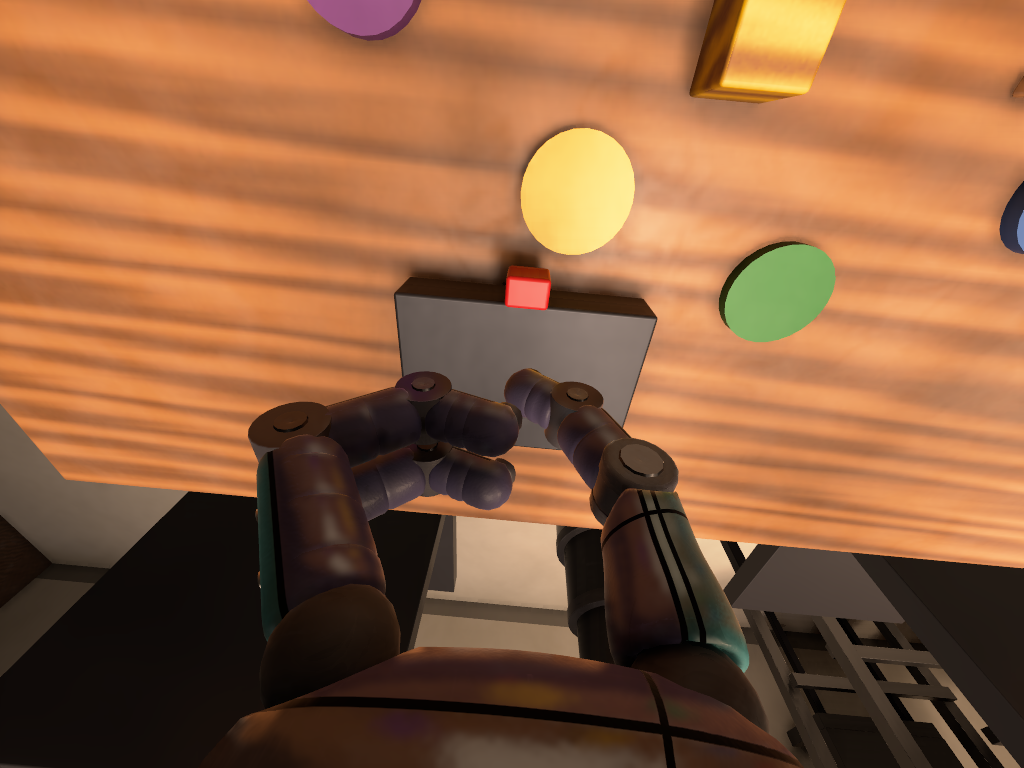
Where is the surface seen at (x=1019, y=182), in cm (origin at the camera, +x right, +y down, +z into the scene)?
(24.5, -9.7, 17.4)

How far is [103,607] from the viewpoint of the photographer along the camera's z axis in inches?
18.84

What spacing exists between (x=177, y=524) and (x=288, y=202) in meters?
0.658

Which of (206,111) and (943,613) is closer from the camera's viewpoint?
(206,111)

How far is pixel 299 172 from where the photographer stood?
0.187 m

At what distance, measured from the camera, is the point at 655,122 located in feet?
0.553

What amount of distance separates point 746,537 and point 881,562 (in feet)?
1.574

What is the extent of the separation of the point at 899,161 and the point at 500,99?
0.192 m

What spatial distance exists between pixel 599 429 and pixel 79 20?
282 millimetres

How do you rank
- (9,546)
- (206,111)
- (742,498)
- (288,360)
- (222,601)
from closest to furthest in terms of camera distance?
(206,111), (288,360), (742,498), (222,601), (9,546)

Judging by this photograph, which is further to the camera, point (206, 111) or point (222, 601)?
point (222, 601)

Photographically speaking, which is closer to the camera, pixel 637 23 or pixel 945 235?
pixel 637 23

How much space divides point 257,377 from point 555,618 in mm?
2021

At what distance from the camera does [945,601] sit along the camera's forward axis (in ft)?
1.722

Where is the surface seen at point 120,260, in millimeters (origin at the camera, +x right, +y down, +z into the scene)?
(-235, -74, 217)

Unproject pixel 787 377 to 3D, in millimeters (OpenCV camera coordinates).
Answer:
(181, -4, 238)

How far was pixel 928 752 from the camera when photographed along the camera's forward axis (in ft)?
4.349

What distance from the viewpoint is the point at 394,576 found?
0.542m

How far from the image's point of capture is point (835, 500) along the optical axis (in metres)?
0.297

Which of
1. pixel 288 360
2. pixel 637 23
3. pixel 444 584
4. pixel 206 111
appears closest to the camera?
pixel 637 23

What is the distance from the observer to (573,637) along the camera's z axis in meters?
1.771

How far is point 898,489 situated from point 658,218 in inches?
11.91

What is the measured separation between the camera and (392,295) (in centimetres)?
22.1
